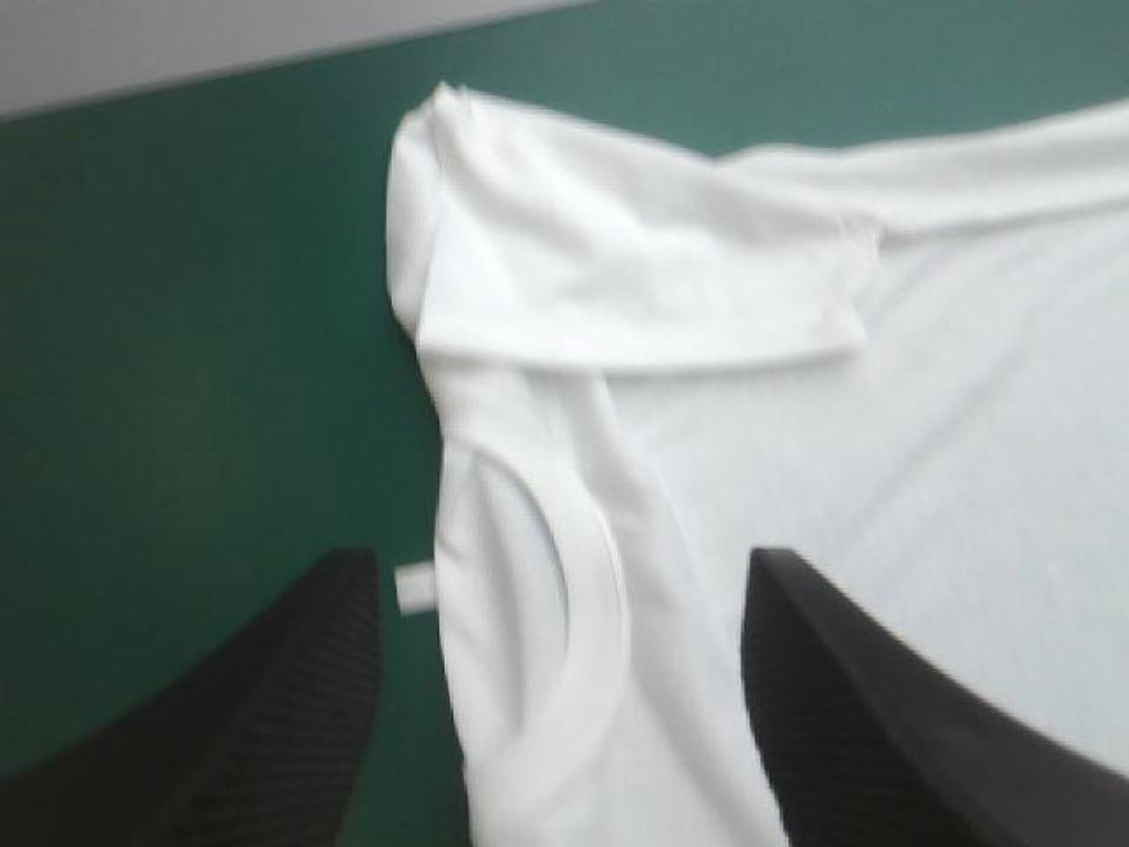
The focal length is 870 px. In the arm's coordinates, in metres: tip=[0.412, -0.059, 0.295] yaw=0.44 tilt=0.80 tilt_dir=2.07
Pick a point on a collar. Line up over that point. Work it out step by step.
Collar: at (574, 655)
Going straight down, the gripper lands at: (605, 717)
Offset right in the picture ≈ -0.011 m
Offset up in the picture ≈ 0.021 m
Picture right, in the arm's axes = (cos(yaw), sin(yaw)) = (cos(0.44), sin(0.44)) = (0.905, 0.426)
Picture up, in the arm's axes = (-sin(yaw), cos(yaw)) = (-0.426, 0.905)
Move = offset right × picture right + offset up × picture up = -0.011 × (0.905, 0.426) + 0.021 × (-0.426, 0.905) = (-0.019, 0.014) m
New position = tip + move = (0.412, -0.059) + (-0.019, 0.014) = (0.393, -0.045) m
Length of the move = √((-0.019)² + 0.014²) = 0.024 m
Lined up already (within 0.02 m)? 0.024 ≥ 0.02, so no
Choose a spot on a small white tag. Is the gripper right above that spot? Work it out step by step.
Small white tag: at (415, 588)
Going straight down, the gripper lands at: (605, 717)
Offset right in the picture ≈ -0.072 m
Offset up in the picture ≈ 0.048 m
Picture right, in the arm's axes = (cos(yaw), sin(yaw)) = (cos(0.44), sin(0.44)) = (0.905, 0.426)
Picture up, in the arm's axes = (-sin(yaw), cos(yaw)) = (-0.426, 0.905)
Move = offset right × picture right + offset up × picture up = -0.072 × (0.905, 0.426) + 0.048 × (-0.426, 0.905) = (-0.086, 0.013) m
New position = tip + move = (0.412, -0.059) + (-0.086, 0.013) = (0.326, -0.046) m
Length of the move = √((-0.086)² + 0.013²) = 0.087 m
Lined up (within 0.02 m)? 0.087 ≥ 0.02, so no
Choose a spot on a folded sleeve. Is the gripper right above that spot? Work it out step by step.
Folded sleeve: at (618, 247)
Going straight down, the gripper lands at: (605, 717)
Offset right in the picture ≈ 0.015 m
Offset up in the picture ≈ 0.186 m
Picture right, in the arm's axes = (cos(yaw), sin(yaw)) = (cos(0.44), sin(0.44)) = (0.905, 0.426)
Picture up, in the arm's axes = (-sin(yaw), cos(yaw)) = (-0.426, 0.905)
Move = offset right × picture right + offset up × picture up = 0.015 × (0.905, 0.426) + 0.186 × (-0.426, 0.905) = (-0.066, 0.175) m
New position = tip + move = (0.412, -0.059) + (-0.066, 0.175) = (0.346, 0.116) m
Length of the move = √((-0.066)² + 0.175²) = 0.187 m
Lined up (within 0.02 m)? 0.187 ≥ 0.02, so no
